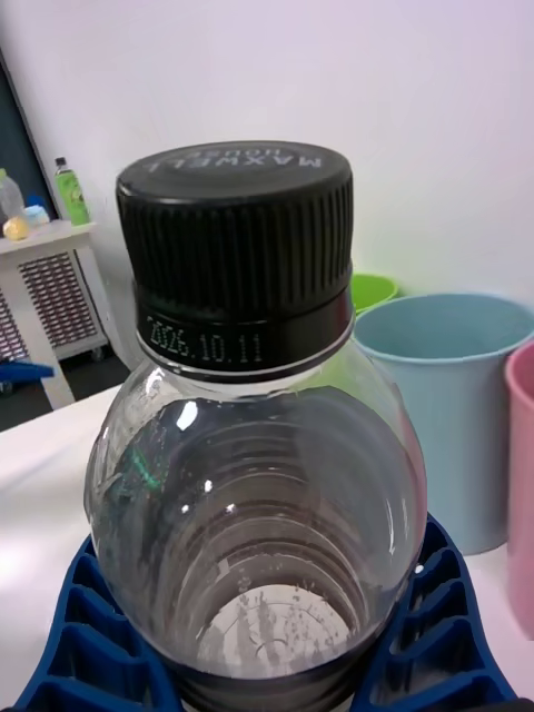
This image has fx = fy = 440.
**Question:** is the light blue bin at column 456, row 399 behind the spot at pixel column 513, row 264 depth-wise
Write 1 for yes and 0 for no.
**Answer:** 0

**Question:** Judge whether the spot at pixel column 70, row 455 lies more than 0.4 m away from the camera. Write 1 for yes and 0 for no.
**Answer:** 1

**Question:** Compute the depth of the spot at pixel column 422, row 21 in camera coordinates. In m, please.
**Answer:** About 0.405 m from the camera.

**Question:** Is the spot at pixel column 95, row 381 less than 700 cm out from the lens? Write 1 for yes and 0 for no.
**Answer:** 1

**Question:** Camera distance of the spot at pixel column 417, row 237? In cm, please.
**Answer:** I'd say 50.3 cm.

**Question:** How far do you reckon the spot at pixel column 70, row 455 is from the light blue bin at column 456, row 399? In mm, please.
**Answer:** It's about 629 mm.

